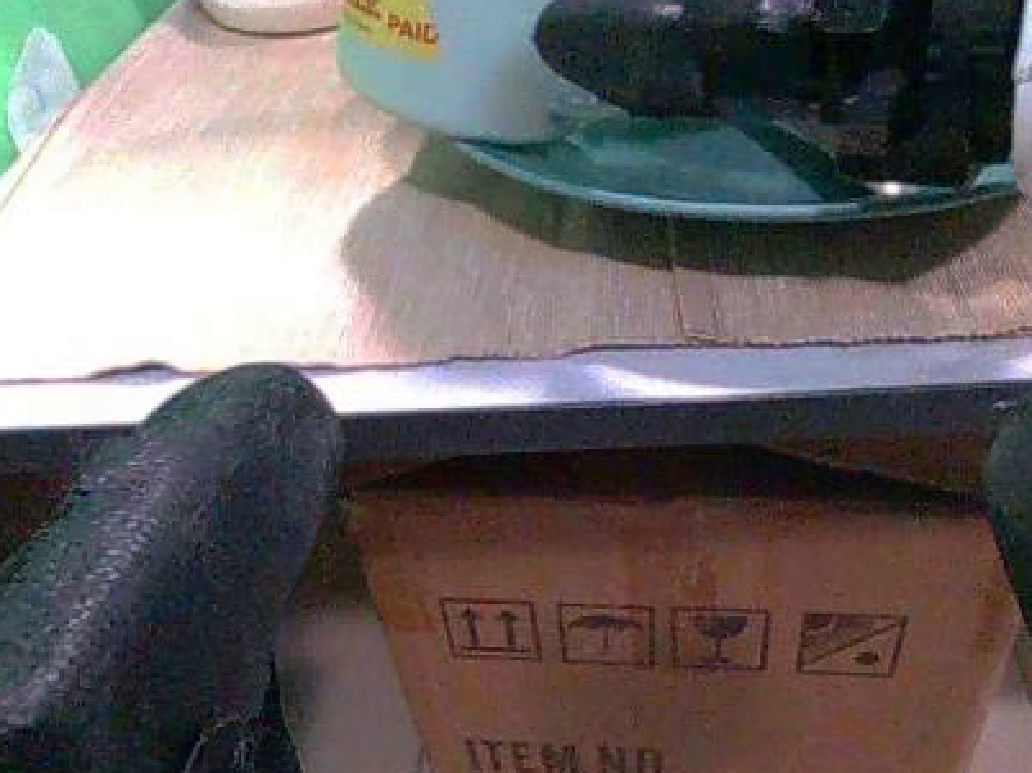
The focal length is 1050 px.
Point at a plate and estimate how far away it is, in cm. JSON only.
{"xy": [668, 168], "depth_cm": 28.7}
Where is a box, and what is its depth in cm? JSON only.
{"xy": [702, 676], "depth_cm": 53.2}
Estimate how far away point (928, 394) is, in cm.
24.4
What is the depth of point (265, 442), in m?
0.083
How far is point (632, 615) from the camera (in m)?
0.502
